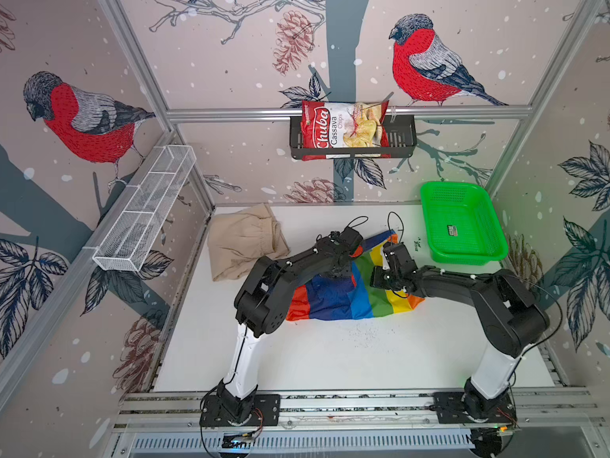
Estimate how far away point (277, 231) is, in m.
1.134
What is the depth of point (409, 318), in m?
0.920
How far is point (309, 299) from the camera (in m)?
0.919
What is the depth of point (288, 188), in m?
1.243
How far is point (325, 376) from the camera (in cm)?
80.9
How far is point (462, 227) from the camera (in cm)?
115.4
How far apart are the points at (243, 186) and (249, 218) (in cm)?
17.0
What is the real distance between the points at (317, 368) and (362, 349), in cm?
14.0
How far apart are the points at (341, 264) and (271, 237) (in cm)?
42.3
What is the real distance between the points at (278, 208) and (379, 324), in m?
0.643
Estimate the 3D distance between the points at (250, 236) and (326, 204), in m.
0.385
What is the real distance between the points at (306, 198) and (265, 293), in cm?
73.6
